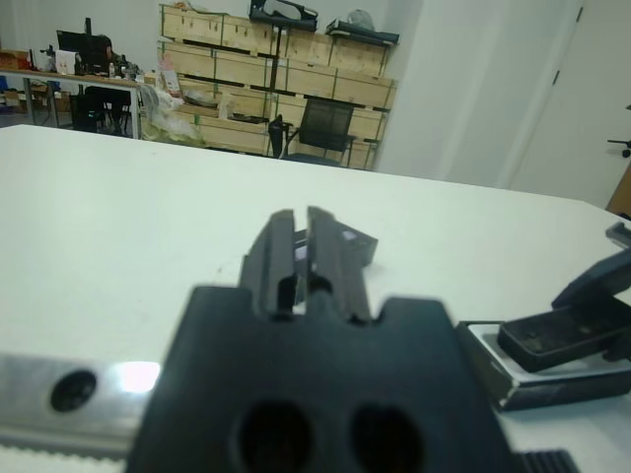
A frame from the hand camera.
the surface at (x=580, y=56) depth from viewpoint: 1.65 metres
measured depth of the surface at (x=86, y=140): 0.56 metres
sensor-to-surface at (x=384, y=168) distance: 2.38 metres
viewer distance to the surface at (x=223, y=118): 2.37 metres
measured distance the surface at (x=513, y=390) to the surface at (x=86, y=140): 0.71 metres
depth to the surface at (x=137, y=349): 0.16 metres
